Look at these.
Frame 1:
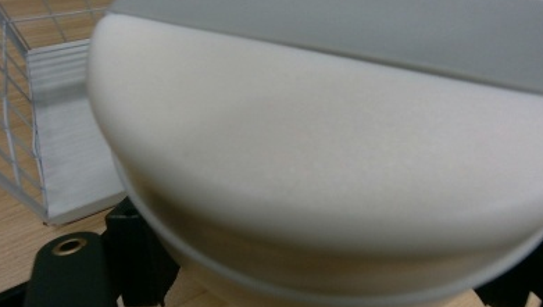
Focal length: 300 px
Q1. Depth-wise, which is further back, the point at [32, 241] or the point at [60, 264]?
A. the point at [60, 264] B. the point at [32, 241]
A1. B

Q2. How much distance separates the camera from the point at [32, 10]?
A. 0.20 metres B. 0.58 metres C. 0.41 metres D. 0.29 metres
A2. D

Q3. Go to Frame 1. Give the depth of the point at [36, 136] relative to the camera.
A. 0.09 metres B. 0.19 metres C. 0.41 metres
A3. B

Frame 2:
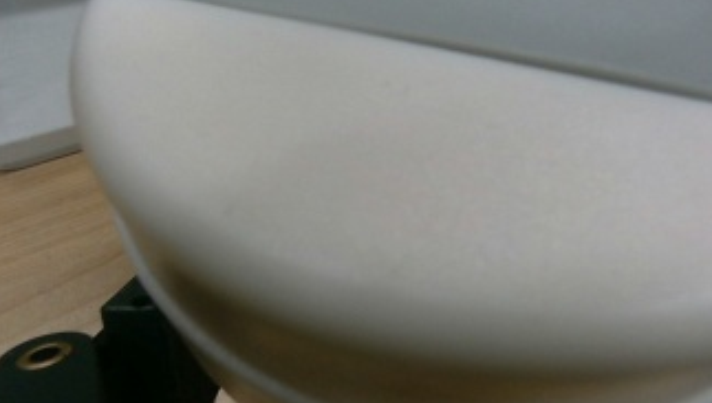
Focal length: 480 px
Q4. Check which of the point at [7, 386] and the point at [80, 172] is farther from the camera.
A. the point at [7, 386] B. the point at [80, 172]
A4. B

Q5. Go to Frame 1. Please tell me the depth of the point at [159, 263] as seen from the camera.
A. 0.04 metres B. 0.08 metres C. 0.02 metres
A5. B

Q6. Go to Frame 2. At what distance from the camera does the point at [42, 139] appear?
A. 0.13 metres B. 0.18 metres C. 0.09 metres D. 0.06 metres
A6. B

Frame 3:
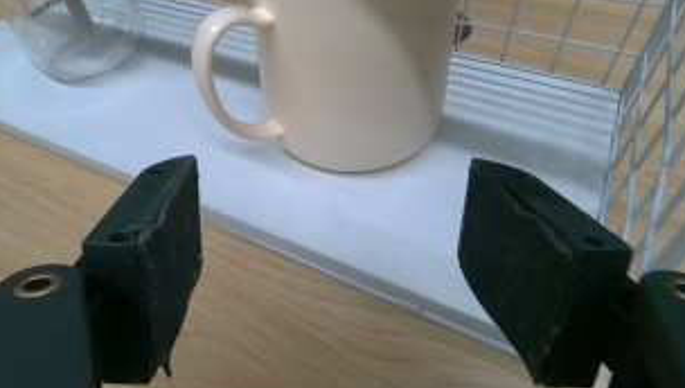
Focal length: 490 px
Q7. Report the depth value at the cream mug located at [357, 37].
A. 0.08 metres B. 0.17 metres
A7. B

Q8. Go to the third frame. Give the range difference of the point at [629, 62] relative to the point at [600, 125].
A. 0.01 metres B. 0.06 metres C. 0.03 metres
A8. B

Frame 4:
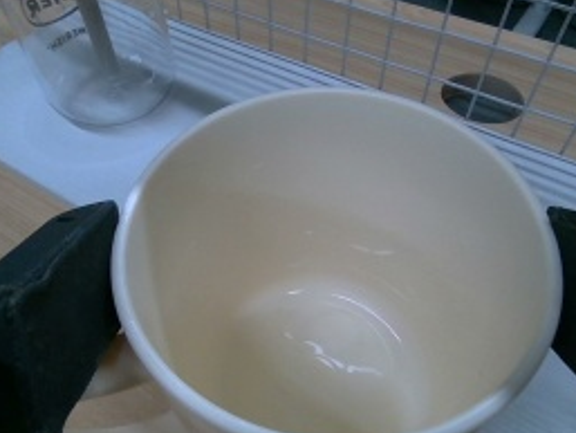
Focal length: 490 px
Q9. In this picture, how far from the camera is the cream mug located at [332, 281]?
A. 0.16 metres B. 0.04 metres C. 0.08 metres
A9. A

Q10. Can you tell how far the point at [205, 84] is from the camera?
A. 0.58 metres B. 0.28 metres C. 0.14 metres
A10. B

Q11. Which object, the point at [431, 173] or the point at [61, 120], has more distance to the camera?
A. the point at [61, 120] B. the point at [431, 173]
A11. A

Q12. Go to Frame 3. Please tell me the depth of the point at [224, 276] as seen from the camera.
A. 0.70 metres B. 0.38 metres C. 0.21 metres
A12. C

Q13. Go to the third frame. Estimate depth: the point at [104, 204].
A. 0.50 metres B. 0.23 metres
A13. B

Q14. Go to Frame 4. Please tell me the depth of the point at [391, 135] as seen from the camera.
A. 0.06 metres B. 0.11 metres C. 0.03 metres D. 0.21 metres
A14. B

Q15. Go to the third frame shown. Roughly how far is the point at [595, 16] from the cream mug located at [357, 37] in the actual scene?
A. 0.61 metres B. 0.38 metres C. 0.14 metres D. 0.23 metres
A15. D

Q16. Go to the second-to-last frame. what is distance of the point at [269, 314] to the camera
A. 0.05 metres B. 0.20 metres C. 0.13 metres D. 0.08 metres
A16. B

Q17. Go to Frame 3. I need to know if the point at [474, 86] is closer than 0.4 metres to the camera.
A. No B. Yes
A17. B

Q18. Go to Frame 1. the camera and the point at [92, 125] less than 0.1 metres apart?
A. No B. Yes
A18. A

